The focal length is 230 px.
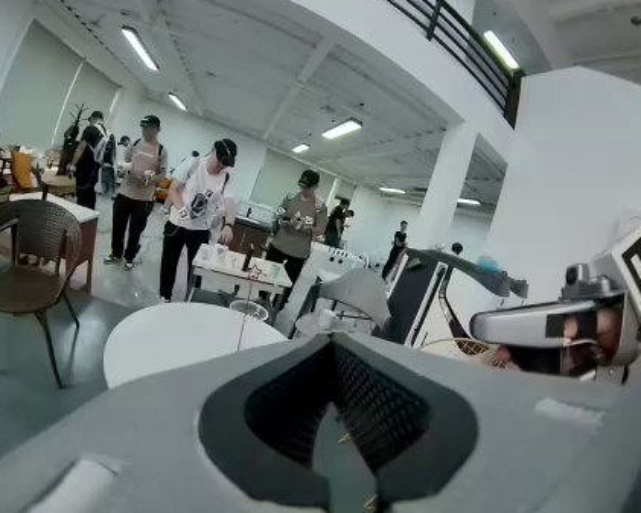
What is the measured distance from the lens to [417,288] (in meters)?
1.47

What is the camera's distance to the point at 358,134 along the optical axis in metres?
3.82

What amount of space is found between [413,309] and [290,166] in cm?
441.5

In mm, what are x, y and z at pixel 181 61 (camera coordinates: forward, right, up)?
(2625, -2329, 3060)

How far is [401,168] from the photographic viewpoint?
4386 mm

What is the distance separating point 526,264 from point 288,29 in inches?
133.96

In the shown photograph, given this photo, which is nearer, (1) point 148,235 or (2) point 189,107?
(1) point 148,235

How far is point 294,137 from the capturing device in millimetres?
4564

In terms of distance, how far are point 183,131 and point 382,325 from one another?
6.00 meters

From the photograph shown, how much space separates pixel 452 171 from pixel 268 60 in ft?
8.39

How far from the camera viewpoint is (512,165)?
2128 millimetres

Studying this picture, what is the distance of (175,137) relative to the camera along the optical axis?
4.62m

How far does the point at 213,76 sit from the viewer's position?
9.953 ft

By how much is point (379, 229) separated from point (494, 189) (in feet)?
8.66

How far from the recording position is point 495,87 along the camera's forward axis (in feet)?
6.48

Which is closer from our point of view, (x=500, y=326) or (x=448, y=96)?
(x=500, y=326)

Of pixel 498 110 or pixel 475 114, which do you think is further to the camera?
pixel 498 110

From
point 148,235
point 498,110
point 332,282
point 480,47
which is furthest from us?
point 148,235

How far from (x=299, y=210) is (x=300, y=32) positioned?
180.0 cm

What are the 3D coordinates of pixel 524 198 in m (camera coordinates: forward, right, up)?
(1.976, 2.282, 0.579)

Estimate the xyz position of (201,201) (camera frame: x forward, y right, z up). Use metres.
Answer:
(1.663, -0.935, 0.409)

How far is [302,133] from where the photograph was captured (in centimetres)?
445.8

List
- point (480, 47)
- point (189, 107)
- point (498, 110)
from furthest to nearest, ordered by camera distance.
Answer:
point (189, 107), point (498, 110), point (480, 47)
